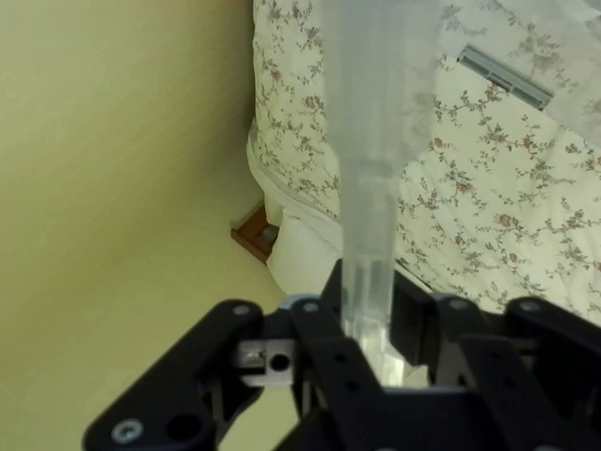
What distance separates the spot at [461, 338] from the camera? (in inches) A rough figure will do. 4 in.
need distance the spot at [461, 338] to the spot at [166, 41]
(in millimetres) 1279 mm.
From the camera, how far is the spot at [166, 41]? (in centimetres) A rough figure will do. 121 cm.
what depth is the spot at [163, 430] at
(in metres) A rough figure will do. 0.09 m.
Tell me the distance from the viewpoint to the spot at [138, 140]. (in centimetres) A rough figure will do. 139 cm.
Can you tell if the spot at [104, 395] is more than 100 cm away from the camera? Yes.
